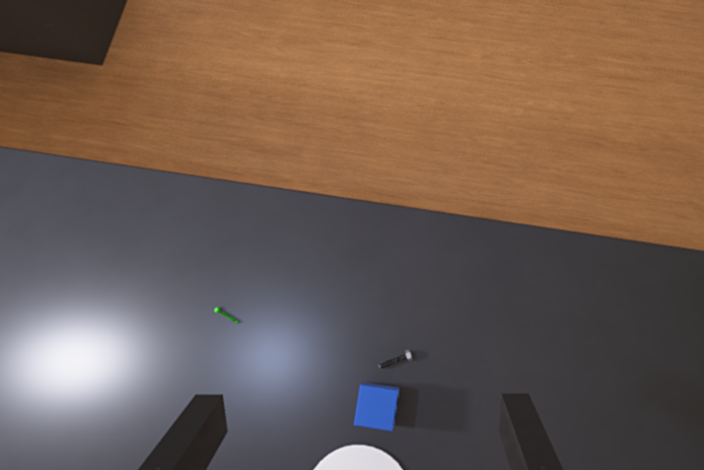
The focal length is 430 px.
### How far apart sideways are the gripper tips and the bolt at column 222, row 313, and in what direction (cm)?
It comes to 17.1 cm left.

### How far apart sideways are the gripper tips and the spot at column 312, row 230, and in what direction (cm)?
It comes to 8.4 cm left.

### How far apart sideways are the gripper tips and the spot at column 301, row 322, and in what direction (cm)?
It comes to 9.1 cm left.

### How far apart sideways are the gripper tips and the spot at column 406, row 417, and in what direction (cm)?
It comes to 1.5 cm right.

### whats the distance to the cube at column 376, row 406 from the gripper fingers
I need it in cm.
Looks like 26.2 cm.

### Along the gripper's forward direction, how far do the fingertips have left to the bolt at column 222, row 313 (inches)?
It's 11.2 in.

